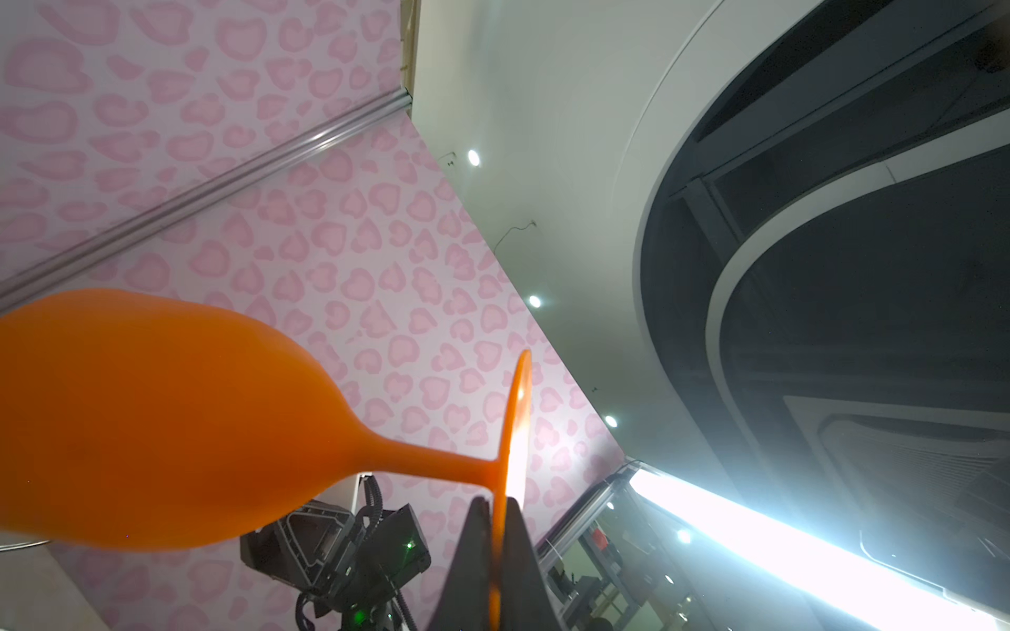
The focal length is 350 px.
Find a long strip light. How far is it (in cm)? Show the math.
Pixel: (854, 583)
Edge pixels: (798, 587), (820, 539)
Span in pixels = sqrt((820 - 798)**2 + (587 - 539)**2) = 53 px
Actual span ~ 7.0 cm
Distance = focal length * actual span / span in pixels = 350 * 7.0 / 53 = 46.2 cm
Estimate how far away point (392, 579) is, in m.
0.42
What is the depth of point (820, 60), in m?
1.43
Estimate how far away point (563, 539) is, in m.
0.83
